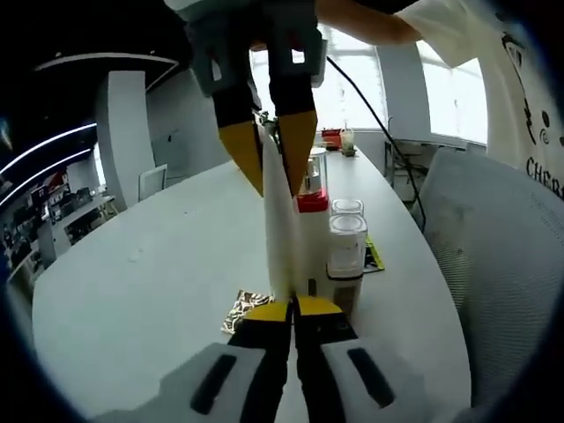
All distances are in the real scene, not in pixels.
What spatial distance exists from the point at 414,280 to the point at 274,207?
0.725 ft

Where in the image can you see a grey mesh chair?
(493, 256)

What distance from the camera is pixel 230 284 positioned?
243 millimetres

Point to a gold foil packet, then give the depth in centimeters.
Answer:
(242, 308), 19.9 centimeters

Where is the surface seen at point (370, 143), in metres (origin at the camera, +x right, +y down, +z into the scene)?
(1.102, -0.883, 2.139)

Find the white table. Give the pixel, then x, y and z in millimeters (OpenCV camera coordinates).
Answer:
(159, 264), at (-248, 105, 291)

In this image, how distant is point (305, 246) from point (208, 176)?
3.483 feet

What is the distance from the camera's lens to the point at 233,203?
1.820 ft

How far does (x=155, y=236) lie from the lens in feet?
1.324

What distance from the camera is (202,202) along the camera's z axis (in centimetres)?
60.5

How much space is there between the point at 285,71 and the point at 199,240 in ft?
1.206

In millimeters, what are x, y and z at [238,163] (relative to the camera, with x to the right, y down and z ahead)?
(-27, -27, 100)

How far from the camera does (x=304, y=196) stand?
0.151 m

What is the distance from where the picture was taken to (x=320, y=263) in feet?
0.558

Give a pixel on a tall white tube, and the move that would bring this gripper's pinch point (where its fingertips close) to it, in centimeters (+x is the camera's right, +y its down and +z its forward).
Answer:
[282,238], offset (0.0, -3.5, -1.9)

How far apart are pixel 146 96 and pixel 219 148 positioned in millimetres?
2282

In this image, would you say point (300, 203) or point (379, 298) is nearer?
point (300, 203)

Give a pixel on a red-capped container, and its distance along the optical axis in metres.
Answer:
[311,201], 0.150 metres

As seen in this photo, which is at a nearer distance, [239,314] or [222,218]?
[239,314]

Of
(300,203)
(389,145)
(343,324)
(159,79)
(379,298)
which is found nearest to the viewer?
(343,324)

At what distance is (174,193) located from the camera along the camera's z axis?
81.9cm

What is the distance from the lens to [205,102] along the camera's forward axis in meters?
2.354
